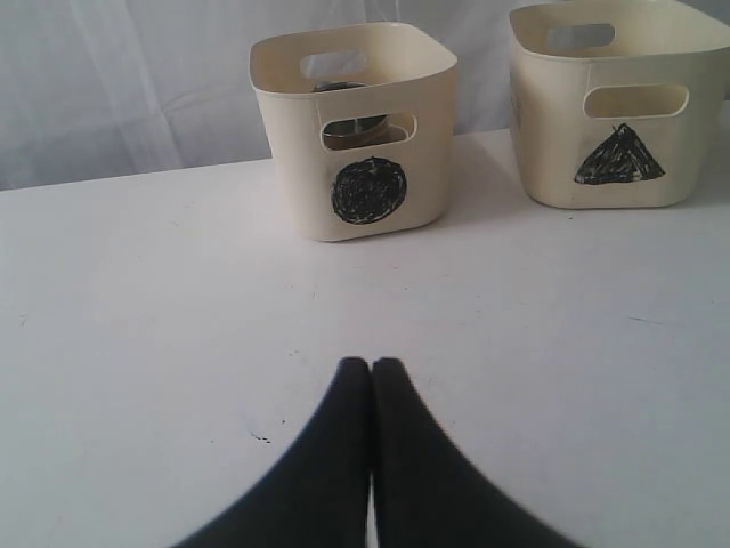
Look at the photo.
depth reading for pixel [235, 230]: 56.7 centimetres
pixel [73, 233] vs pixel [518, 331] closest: pixel [518, 331]
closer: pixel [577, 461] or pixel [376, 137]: pixel [577, 461]
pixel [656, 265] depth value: 45.3 centimetres
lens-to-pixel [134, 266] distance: 52.5 centimetres
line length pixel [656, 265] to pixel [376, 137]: 25.1 centimetres
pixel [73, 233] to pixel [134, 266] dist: 11.7 centimetres
